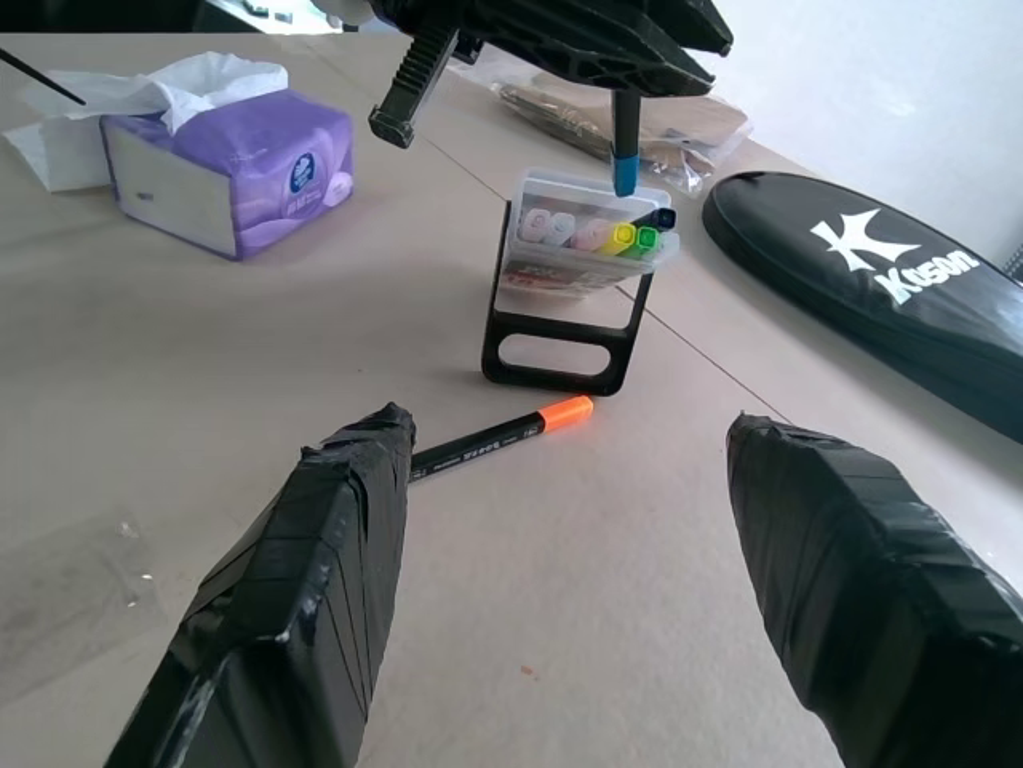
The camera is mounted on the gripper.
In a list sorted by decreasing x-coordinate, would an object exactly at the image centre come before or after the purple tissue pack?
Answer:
Before.
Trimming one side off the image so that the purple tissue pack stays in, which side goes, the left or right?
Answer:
Right.
